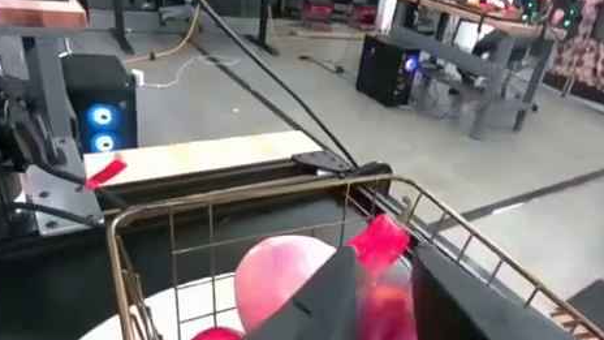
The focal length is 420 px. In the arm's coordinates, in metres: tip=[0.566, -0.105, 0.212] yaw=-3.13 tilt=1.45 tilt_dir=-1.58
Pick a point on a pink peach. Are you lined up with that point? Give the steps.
Pink peach: pixel (280, 276)
Spot straight below the gripper: below the image
Error right in the image: about -0.038 m
Error up in the image: about 0.102 m
Image right, in the arm's axes = (cos(yaw), sin(yaw)) = (cos(-3.13), sin(-3.13)) = (-1.000, -0.012)
Image up, in the arm's axes = (-sin(yaw), cos(yaw)) = (0.012, -1.000)
Move = error right * image right + error up * image up = -0.038 * (-1.000, -0.012) + 0.102 * (0.012, -1.000) = (0.039, -0.102) m
New position = tip + move = (0.566, -0.105) + (0.039, -0.102) = (0.605, -0.207) m
Length of the move = sqrt(0.039^2 + (-0.102)^2) = 0.109 m
Lined up (within 0.02 m)? 0.109 >= 0.02, so no
